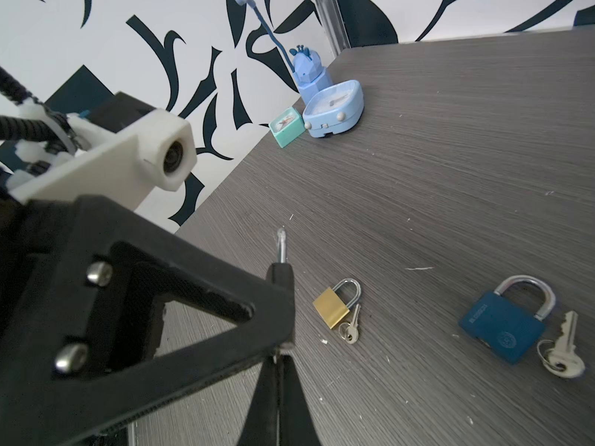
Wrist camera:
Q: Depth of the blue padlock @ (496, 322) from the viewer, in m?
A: approximately 0.184 metres
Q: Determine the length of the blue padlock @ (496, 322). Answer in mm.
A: approximately 64 millimetres
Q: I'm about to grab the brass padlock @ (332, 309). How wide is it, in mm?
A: approximately 31 millimetres
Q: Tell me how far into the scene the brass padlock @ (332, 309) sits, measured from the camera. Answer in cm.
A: approximately 26.1 centimetres
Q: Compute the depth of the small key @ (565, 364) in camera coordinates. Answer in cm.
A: approximately 16.3 centimetres
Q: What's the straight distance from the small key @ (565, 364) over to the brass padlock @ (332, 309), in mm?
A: approximately 164 millimetres
